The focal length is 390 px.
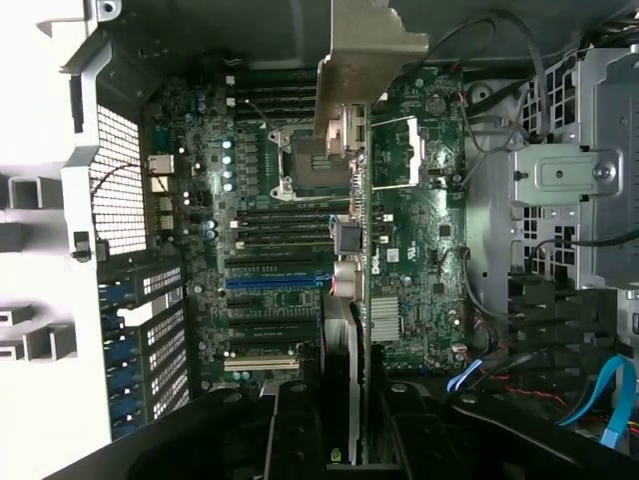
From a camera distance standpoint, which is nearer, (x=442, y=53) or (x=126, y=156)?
(x=126, y=156)

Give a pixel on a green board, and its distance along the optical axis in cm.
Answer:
(419, 260), 39.7 cm

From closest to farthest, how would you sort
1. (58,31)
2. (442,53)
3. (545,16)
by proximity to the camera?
(58,31) → (545,16) → (442,53)

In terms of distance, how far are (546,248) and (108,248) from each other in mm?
372

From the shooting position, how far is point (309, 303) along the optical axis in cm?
39.8

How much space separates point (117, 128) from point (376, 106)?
233 mm

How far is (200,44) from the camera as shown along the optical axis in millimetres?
328

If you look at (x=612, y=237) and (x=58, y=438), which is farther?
(x=58, y=438)

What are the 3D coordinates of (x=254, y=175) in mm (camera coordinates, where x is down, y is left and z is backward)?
(-69, 64, -389)

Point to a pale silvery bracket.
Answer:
(367, 50)

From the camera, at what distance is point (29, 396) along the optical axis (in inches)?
16.59

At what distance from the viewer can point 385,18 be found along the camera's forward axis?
0.10 metres

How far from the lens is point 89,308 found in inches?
9.75

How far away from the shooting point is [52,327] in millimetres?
399

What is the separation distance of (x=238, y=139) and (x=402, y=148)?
0.535 ft

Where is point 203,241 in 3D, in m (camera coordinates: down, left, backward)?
(-0.003, 0.116, -0.394)

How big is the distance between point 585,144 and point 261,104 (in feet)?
0.94

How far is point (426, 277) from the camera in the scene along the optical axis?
0.40 m

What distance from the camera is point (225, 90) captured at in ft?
1.26
